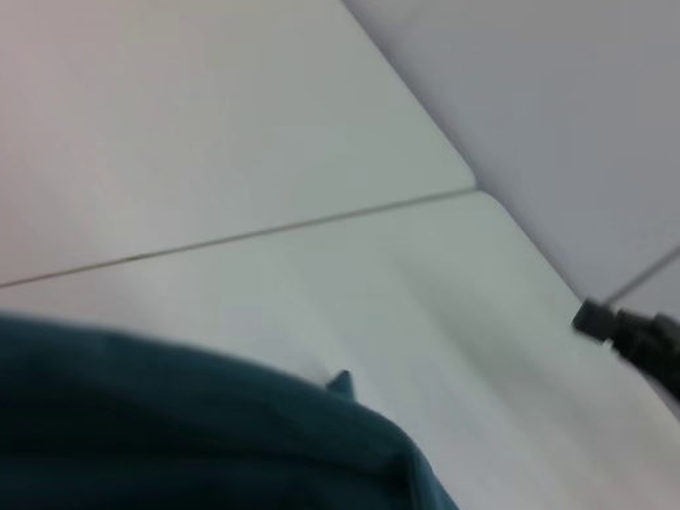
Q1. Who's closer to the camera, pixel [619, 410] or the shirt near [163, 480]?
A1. The shirt near [163, 480] is closer to the camera.

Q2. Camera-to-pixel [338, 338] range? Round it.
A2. 56 centimeters or so.

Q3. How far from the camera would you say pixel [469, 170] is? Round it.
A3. About 85 centimeters.

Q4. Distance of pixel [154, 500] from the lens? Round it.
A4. It's 37 centimeters away.

